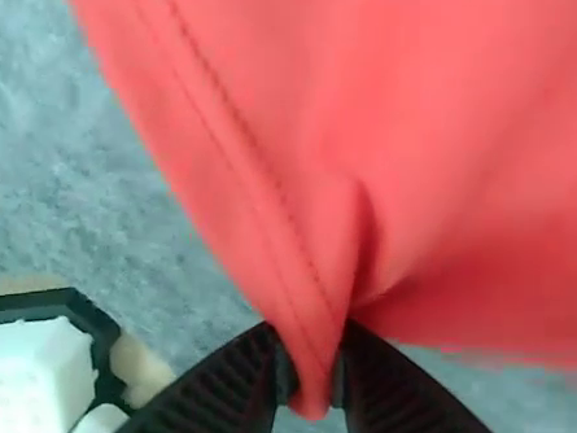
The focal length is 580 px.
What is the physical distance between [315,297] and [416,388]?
0.029 meters

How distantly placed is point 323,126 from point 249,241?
0.029 metres

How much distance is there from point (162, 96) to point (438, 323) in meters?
0.071

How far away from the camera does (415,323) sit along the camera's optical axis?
12.2 centimetres

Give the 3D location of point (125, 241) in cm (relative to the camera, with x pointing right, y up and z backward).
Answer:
(-3.9, -0.6, -14.4)

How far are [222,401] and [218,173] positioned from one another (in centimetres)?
4.2

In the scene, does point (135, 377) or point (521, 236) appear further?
point (135, 377)

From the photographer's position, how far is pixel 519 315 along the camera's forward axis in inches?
4.37

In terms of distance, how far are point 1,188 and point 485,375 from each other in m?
0.121

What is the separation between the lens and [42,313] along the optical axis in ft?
0.527

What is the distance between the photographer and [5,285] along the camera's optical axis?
17.0 cm

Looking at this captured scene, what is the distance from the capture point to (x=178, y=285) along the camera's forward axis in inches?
5.79

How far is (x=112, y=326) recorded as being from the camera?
0.538 feet

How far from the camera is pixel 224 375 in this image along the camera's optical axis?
10.3cm

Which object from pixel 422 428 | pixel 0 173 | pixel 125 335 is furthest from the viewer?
pixel 125 335

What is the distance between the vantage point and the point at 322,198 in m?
0.111

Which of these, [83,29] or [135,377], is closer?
[83,29]

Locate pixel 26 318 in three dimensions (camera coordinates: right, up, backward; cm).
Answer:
(-6.8, -2.7, -16.3)

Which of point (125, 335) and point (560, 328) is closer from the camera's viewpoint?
point (560, 328)

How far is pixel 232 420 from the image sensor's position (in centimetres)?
9.3

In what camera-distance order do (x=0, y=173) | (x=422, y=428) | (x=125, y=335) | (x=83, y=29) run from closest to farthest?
(x=422, y=428) < (x=83, y=29) < (x=0, y=173) < (x=125, y=335)

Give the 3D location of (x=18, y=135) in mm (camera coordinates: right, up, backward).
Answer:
(-59, 18, -135)
